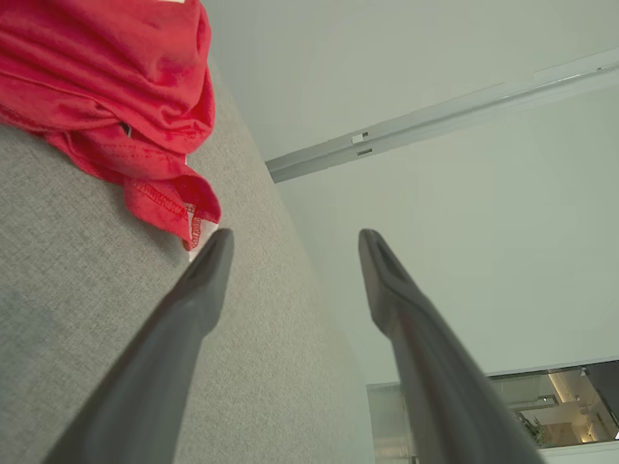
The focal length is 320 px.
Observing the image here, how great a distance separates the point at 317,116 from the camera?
2.215ft

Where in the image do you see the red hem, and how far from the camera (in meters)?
[164,193], 0.169 meters

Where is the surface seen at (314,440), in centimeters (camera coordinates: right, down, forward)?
(0.6, 22.4, 34.2)

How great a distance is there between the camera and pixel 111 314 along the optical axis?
0.15 meters

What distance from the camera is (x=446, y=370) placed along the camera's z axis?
2.64 inches

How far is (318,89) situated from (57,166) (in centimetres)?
57.7

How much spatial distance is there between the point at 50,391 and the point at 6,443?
0.02 meters

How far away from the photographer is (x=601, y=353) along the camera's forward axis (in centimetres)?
94.5

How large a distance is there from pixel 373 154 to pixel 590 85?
1.281ft

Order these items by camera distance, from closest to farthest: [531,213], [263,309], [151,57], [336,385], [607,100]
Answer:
[151,57], [263,309], [336,385], [607,100], [531,213]

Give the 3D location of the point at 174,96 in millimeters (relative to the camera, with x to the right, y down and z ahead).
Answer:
(-77, -77, 172)

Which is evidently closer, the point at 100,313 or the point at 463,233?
the point at 100,313

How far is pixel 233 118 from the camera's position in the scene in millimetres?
330

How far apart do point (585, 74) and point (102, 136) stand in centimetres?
73.6

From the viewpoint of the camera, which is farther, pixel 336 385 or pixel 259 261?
pixel 336 385

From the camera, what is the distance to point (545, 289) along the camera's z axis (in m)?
0.85

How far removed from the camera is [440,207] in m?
0.76

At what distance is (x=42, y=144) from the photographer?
0.429ft
